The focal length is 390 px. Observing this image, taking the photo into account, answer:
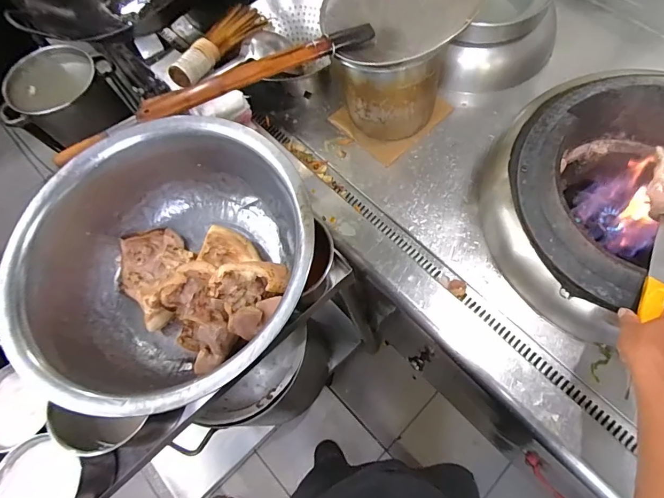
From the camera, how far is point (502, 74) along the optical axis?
88.8cm

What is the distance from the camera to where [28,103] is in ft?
4.10

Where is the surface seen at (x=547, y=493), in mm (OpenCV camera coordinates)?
(600, 679, 1039)

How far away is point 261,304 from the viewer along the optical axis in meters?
0.50

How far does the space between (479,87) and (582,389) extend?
2.248 ft

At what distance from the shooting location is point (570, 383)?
620 mm

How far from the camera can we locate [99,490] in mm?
583

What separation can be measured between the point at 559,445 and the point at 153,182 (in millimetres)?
1200

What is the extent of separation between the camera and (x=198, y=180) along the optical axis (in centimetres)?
65.5

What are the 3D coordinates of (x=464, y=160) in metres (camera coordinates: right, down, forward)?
(0.286, -0.190, 0.819)

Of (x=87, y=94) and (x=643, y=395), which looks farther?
(x=87, y=94)

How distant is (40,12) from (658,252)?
4.084ft

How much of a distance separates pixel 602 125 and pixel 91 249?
3.033 feet

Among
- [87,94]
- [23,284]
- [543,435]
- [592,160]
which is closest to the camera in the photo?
[23,284]

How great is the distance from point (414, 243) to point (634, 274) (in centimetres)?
36.2

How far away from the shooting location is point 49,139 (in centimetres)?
138.0

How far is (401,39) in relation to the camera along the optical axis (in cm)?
70.7

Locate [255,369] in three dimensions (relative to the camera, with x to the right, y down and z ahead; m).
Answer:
(-0.153, 0.248, 0.833)

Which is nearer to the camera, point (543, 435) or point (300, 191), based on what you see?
point (300, 191)

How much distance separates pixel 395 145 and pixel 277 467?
109.1 centimetres

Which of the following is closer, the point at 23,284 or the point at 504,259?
the point at 23,284

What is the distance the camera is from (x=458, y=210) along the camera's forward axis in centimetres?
78.9

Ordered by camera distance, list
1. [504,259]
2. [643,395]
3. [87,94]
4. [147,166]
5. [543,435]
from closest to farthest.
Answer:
[643,395]
[147,166]
[504,259]
[543,435]
[87,94]
